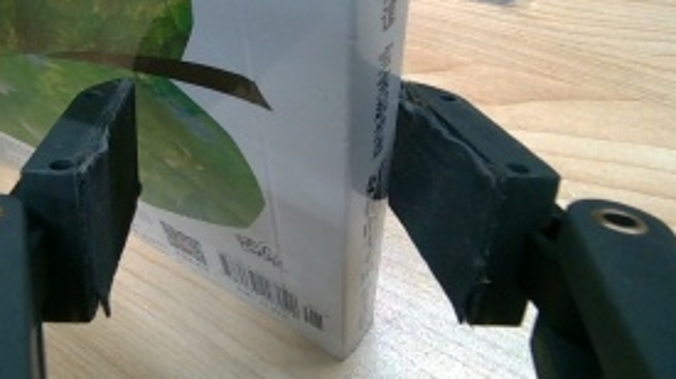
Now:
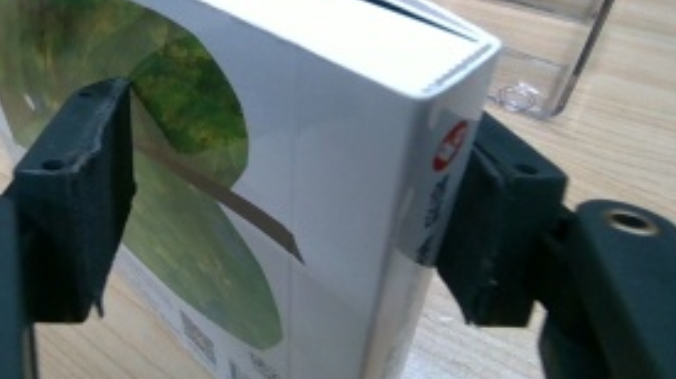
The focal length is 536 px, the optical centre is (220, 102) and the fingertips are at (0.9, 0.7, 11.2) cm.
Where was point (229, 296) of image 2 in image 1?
[204, 182]
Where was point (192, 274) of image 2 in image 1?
[163, 174]
